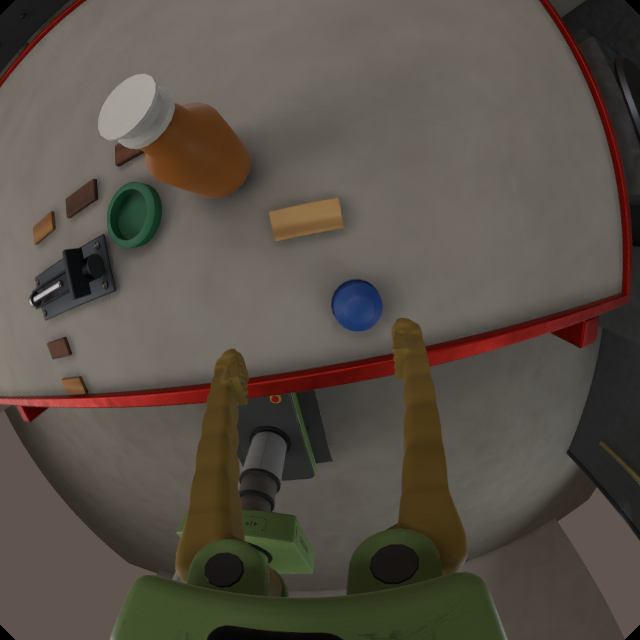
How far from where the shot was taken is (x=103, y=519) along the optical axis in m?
2.002

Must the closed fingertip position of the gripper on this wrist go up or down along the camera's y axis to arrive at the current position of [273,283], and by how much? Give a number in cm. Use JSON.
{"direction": "up", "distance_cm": 7.4}

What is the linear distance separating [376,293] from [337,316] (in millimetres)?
63

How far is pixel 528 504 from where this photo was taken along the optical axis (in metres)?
1.800

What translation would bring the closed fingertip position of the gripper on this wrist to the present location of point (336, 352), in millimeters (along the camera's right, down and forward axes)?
(27, 31, 245)

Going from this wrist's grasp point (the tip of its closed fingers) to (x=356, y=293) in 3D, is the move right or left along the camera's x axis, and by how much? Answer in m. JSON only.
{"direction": "right", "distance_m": 0.051}

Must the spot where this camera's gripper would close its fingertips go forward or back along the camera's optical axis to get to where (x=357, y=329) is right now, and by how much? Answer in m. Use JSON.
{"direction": "forward", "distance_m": 0.203}

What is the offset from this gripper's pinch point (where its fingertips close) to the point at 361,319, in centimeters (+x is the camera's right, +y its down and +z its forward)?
(5.8, -2.1, 18.8)

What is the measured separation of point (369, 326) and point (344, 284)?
70mm

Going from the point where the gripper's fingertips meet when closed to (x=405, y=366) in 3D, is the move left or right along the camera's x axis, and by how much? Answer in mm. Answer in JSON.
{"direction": "right", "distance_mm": 40}

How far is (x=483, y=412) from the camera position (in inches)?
54.23

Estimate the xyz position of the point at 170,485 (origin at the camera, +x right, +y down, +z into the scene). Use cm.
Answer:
(-118.9, 131.6, 159.7)

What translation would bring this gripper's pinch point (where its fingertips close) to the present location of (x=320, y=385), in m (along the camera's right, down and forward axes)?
(0.002, 0.082, 0.234)

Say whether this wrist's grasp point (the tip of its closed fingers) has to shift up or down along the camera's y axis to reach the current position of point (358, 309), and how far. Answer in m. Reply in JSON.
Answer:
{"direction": "up", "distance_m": 0.035}

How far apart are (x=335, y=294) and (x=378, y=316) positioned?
0.070 metres

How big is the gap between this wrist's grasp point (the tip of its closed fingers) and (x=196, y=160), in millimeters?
219

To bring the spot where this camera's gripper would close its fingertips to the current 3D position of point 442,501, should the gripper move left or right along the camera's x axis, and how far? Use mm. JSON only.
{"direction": "right", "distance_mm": 30}

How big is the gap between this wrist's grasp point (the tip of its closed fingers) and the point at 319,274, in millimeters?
228

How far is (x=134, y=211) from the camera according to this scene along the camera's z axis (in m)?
0.348

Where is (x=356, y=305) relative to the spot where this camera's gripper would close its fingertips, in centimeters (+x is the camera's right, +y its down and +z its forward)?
(5.1, -4.0, 18.3)
